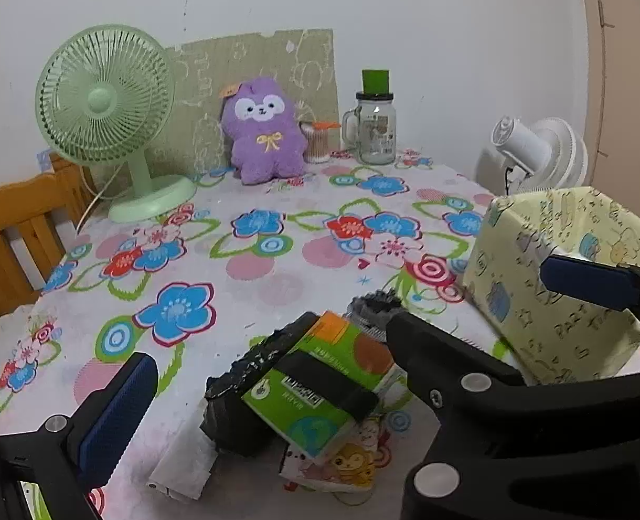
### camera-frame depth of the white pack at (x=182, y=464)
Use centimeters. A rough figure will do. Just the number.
15

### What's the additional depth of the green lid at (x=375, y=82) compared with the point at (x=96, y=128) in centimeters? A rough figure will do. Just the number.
19

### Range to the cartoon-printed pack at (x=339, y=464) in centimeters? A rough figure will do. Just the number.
15

